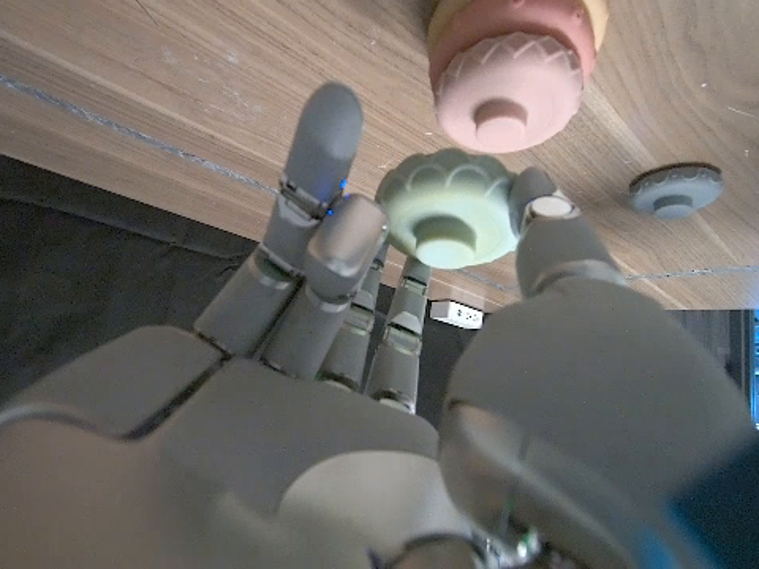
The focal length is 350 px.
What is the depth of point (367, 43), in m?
0.229
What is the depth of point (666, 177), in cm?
29.0
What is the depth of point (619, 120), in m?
0.253
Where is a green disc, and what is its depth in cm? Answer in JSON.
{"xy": [449, 214], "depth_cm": 12.7}
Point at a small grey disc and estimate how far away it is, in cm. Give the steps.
Pixel: (677, 190)
Edge pixels: (672, 165), (680, 217)
Size in the image = sqrt((680 - 672)**2 + (217 - 165)**2) = 53 px
True size ~ 4.6 cm
Depth = focal length * true size / size in the image = 350 * 4.6 / 53 = 30.4 cm
